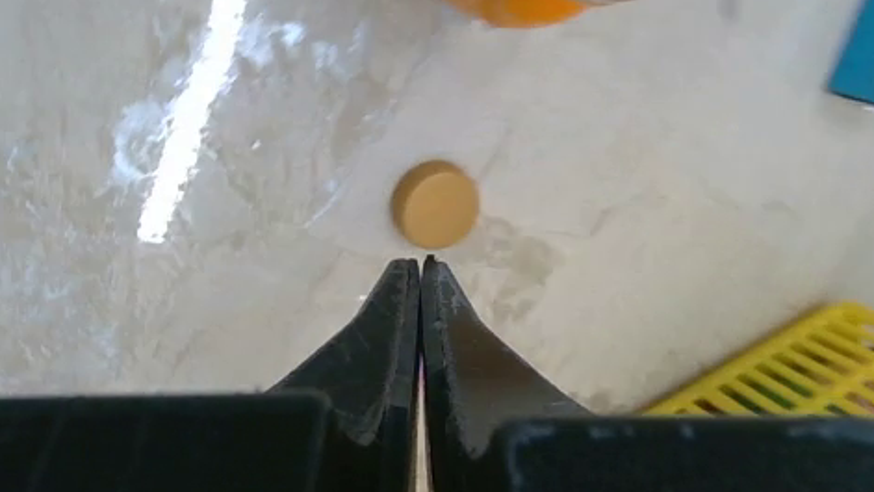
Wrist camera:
Question: The basket seen at (847,361) never gets reached by a sideways scan starting at the image centre if the scan goes which way, right or left?
Answer: left

Question: Suppose a half-photo thumbnail must include the part of the basket seen at (847,361). Which half, right or left, should it show?
Answer: right

